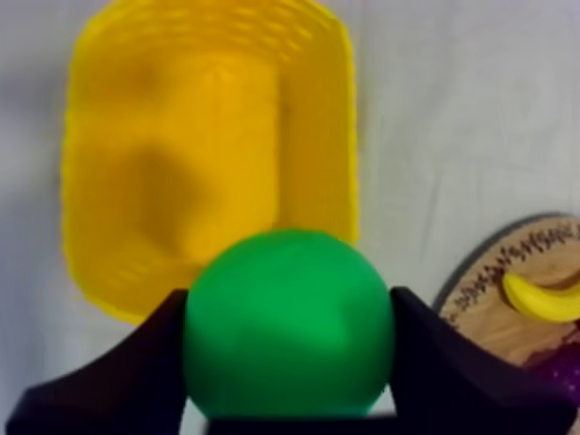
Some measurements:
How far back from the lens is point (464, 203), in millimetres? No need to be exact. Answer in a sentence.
I'd estimate 403 millimetres.
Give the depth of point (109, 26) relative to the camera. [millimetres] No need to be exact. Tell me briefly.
Close to 259 millimetres.
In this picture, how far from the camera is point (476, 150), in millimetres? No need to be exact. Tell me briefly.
Roughly 403 millimetres.
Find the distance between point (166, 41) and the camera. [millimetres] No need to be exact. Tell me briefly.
Maybe 324 millimetres.
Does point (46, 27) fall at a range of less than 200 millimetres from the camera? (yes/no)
no
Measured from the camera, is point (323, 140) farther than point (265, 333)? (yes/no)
yes
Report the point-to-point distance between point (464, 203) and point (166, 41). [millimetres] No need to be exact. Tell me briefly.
Best guess: 302 millimetres.
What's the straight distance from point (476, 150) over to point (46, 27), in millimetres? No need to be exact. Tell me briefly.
Looks like 432 millimetres.
